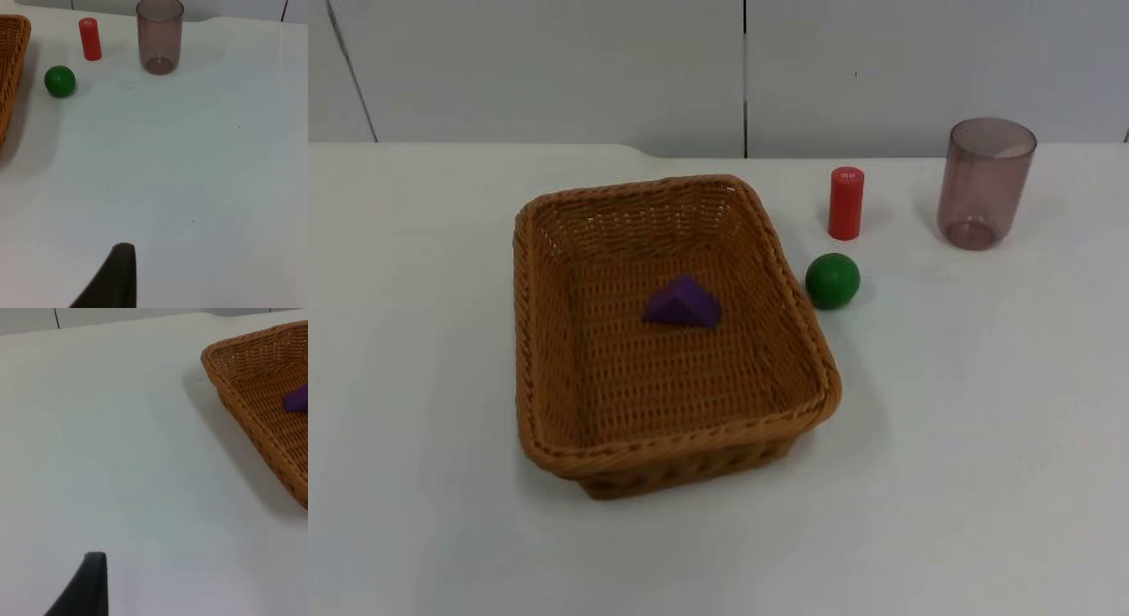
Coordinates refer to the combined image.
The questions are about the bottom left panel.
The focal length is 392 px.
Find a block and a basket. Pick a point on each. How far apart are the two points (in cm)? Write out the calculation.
Block: pixel (303, 400), depth: about 52.4 cm
Basket: pixel (242, 405), depth: about 48.6 cm
Difference in the image plane: about 9.3 cm
Depth difference = 52.4 - 48.6 = 3.8 cm
Straight-line distance = sqrt(difference in the image plane^2 + depth difference^2) = sqrt(9.3^2 + 3.8^2) = 10.0 cm
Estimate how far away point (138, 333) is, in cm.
71.3
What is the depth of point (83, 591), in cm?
8.4
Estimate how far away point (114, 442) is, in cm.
53.9
